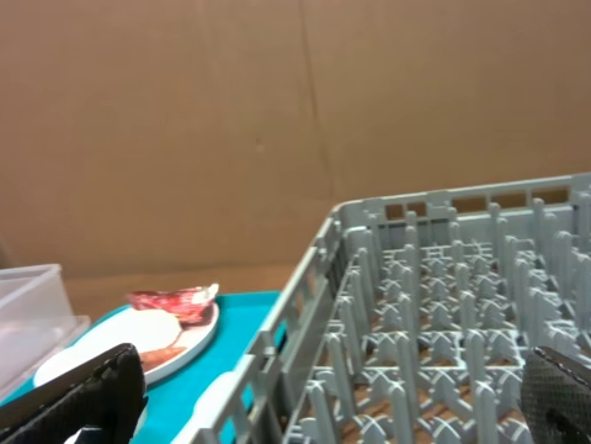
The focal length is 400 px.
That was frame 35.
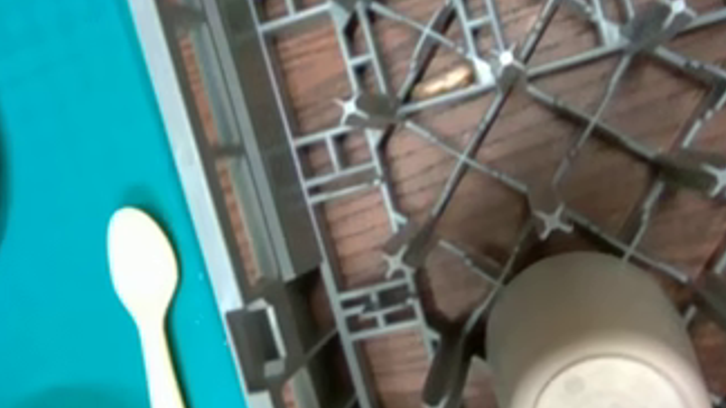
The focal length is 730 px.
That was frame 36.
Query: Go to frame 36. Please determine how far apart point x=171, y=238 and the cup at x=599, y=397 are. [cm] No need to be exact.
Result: Roughly 22cm.
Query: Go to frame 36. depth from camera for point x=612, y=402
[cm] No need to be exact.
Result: 20cm, roughly.
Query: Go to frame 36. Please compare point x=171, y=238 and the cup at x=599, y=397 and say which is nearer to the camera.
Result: The cup at x=599, y=397, by the look of it.
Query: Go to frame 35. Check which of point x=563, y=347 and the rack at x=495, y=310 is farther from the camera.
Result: The more distant is the rack at x=495, y=310.
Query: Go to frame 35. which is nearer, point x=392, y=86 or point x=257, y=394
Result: That would be point x=257, y=394.
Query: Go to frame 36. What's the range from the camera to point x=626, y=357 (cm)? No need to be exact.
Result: Somewhere near 20cm.
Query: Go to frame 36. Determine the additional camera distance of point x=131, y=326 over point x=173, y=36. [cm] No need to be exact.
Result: About 12cm further away.
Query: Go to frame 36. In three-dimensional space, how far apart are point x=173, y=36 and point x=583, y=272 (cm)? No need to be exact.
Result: Approximately 16cm.
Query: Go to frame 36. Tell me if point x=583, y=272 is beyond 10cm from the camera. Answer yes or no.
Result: Yes
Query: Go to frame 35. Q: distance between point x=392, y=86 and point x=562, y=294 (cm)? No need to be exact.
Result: 34cm or so.
